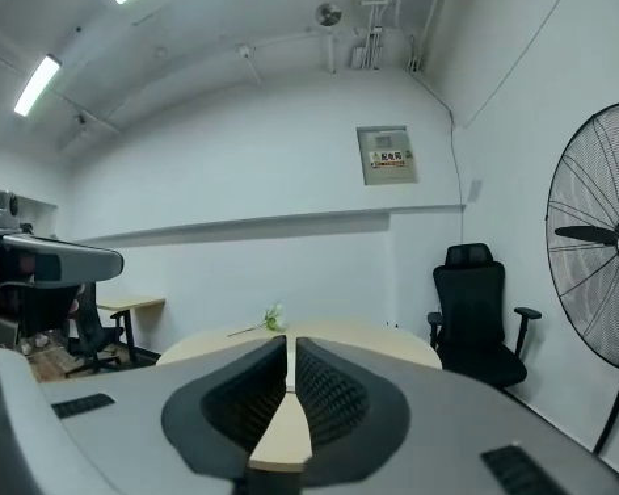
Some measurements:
In this image, the depth of the spot at (286, 62) is roughly 1.61 m.
For the spot at (378, 162) versus the spot at (122, 141), closer to the camera is the spot at (378, 162).
The distance from the camera to the spot at (184, 179) is 1.73 m.
Straight-line distance, the spot at (122, 141) to the spot at (224, 101): 1.78 m.
The spot at (346, 113) is at a depth of 1.63 m.
From the lens, the spot at (392, 235) is about 1.55 m away.
The estimated depth of the spot at (224, 101) from the camera is 1.79 m.
